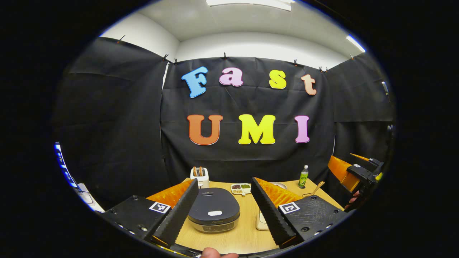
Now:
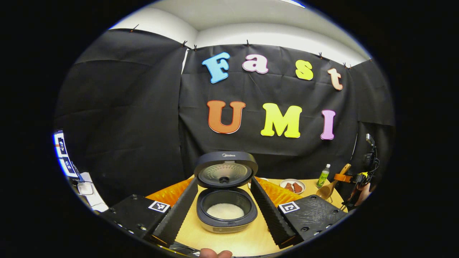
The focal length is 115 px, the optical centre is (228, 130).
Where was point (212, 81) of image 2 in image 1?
[191, 96]
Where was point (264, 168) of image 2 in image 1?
[246, 174]
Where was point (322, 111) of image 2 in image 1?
[295, 118]
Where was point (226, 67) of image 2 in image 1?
[204, 82]
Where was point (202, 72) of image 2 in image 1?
[181, 87]
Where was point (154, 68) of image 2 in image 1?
[137, 84]
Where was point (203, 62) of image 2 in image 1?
[183, 77]
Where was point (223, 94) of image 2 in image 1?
[202, 108]
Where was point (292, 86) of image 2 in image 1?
[266, 96]
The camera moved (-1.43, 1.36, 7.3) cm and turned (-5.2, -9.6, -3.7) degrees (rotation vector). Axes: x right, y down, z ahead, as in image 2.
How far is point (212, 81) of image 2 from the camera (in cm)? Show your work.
Match in image 1: (191, 96)
Lens distortion: too large to triangulate
Estimated depth ≈ 87.8 cm
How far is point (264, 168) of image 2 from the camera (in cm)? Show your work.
Match in image 1: (246, 174)
Lens distortion: too large to triangulate
Estimated depth ≈ 87.5 cm
